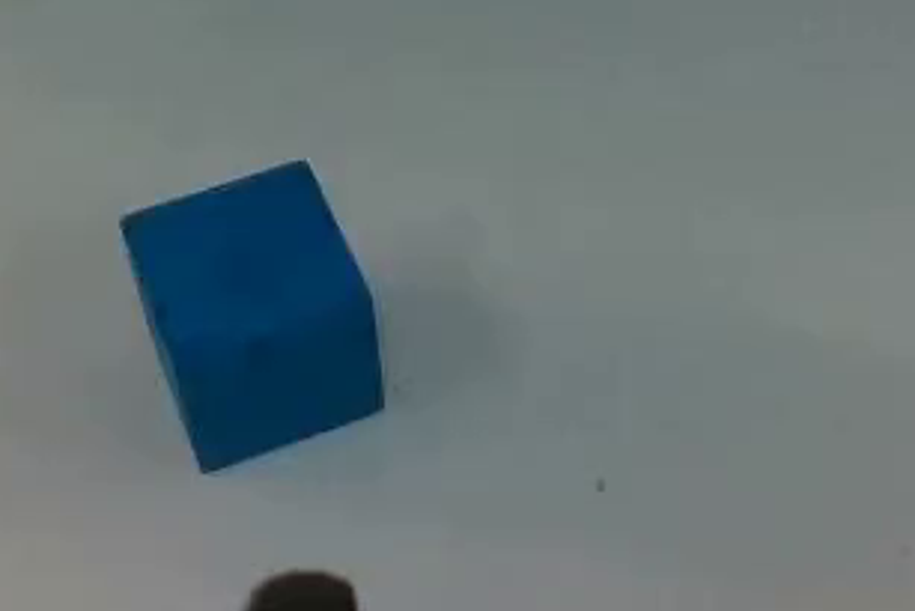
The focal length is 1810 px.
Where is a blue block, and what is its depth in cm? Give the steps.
Location: (254, 314)
Edges: (218, 186), (303, 441)
Apparent span = sqrt((303 - 218)**2 + (441 - 186)**2) = 269 px
Physical span ~ 6.8 cm
Distance = focal length * physical span / apparent span = 1810 * 6.8 / 269 = 45.8 cm
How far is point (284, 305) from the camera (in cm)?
42.3
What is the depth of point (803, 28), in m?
0.549
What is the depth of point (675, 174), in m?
0.513
